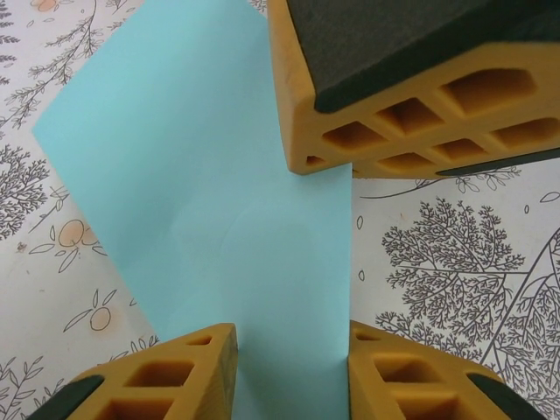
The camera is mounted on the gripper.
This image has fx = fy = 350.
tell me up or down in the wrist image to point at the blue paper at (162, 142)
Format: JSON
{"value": "up"}

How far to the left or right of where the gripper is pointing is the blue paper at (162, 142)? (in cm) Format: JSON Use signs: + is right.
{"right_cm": -4.6}

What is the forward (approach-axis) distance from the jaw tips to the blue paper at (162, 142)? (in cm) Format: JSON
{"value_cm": 5.9}

